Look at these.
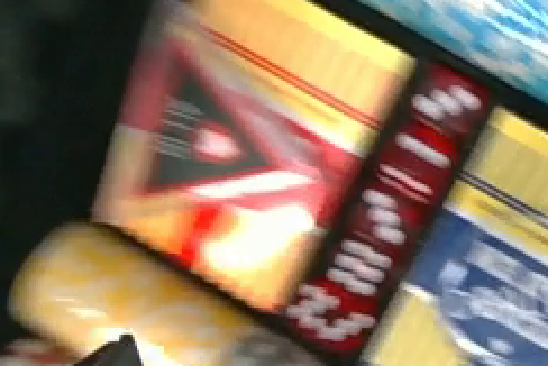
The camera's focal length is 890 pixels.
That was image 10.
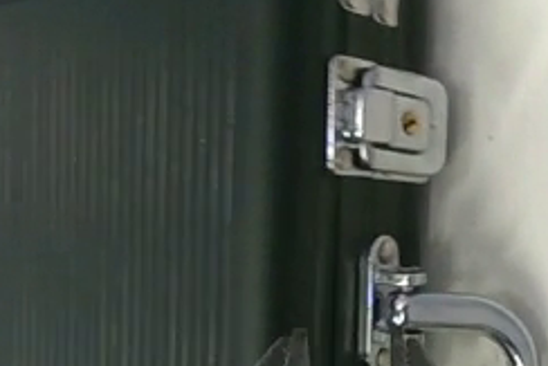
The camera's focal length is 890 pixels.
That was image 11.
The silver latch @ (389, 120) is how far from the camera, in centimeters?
21.4
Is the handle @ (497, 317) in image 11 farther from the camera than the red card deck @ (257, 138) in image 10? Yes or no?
no
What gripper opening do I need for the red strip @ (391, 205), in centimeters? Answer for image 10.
2.6
